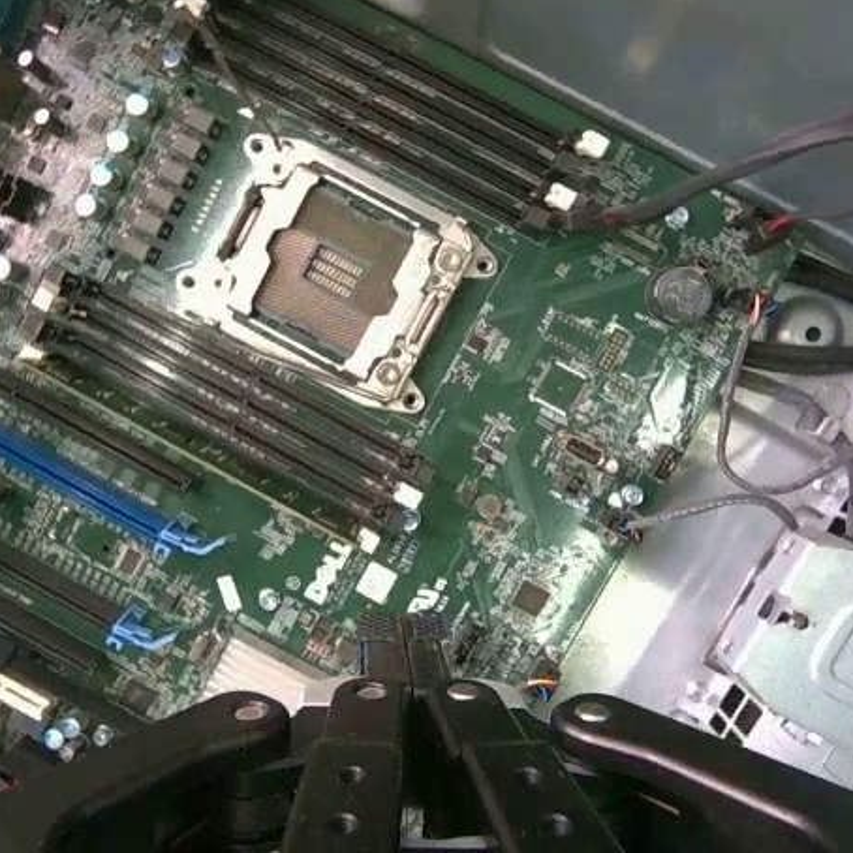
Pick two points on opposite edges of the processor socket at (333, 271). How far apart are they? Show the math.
Actual size ~ 8.4 cm
Endpoints: (235, 222), (438, 324)
Apparent size = sqrt((438 - 235)**2 + (324 - 222)**2) = 227 px
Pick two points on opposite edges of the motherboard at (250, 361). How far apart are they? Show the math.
Actual size ~ 30.7 cm
Endpoints: (56, 750), (416, 31)
Apparent size = sqrt((416 - 56)**2 + (750 - 31)**2) = 804 px
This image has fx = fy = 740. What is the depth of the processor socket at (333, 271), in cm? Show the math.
Depth = focal length * actual size / apparent size = 740 * 8.4 / 227 = 27.4 cm
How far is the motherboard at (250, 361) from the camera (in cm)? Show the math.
Depth = focal length * actual size / apparent size = 740 * 30.7 / 804 = 28.3 cm
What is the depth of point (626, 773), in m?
0.093
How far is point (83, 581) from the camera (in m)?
0.292
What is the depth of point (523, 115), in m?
0.263
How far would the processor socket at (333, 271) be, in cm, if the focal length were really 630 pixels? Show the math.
Depth = focal length * actual size / apparent size = 630 * 8.4 / 227 = 23.3 cm
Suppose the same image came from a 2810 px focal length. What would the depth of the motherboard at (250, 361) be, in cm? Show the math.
Depth = focal length * actual size / apparent size = 2810 * 30.7 / 804 = 107.3 cm
